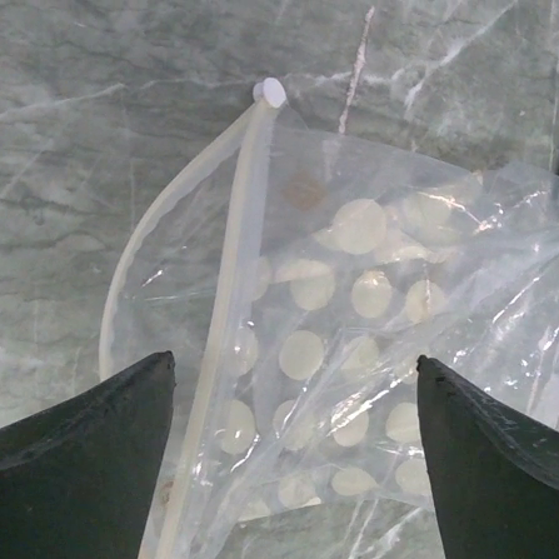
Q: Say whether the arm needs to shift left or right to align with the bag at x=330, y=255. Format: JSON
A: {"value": "right"}
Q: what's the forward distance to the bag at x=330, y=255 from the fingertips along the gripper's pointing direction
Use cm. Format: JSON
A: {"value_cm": 14.2}
